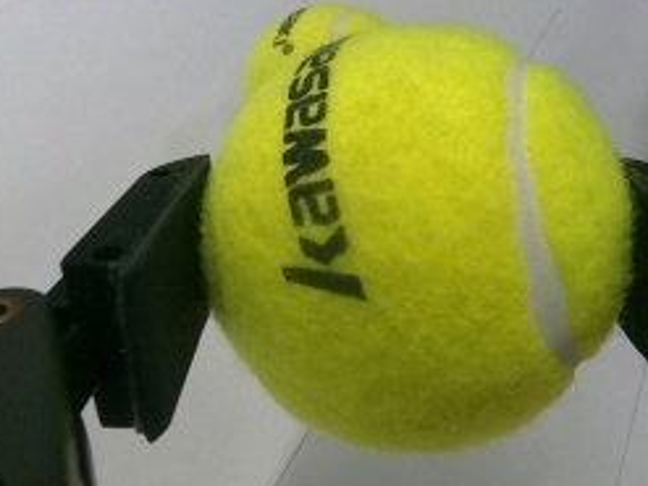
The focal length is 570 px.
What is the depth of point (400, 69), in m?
0.08
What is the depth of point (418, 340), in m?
0.08
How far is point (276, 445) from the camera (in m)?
0.17
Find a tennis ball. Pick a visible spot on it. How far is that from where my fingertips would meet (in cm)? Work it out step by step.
Where the fingertips would meet: at (421, 277), depth ~ 11.2 cm
Tennis ball: at (418, 219), depth ~ 7.3 cm
Forward = object depth - fingertip depth = 7.3 - 11.2 = -3.9 cm
Right of the fingertips ~ -0.4 cm
Down from the fingertips ~ -1.0 cm
Total distance = sqrt(forward**2 + right**2 + down**2) = sqrt((-3.9)**2 + (-0.4)**2 + (-1.0)**2) = 4.0 cm
